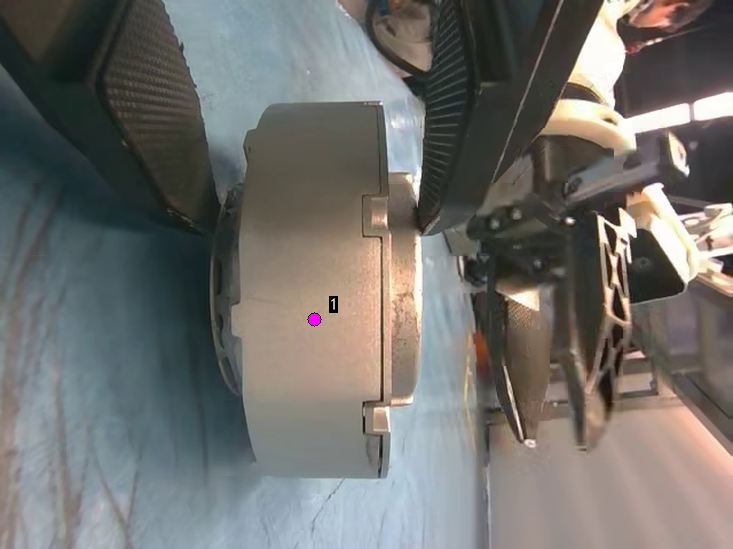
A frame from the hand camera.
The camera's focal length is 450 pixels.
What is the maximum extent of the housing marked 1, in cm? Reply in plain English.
Taking its longest dimension, the housing marked 1 measures about 8.5 centimeters.

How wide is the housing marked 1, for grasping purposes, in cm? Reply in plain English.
The housing marked 1 is roughly 4.6 centimeters across.

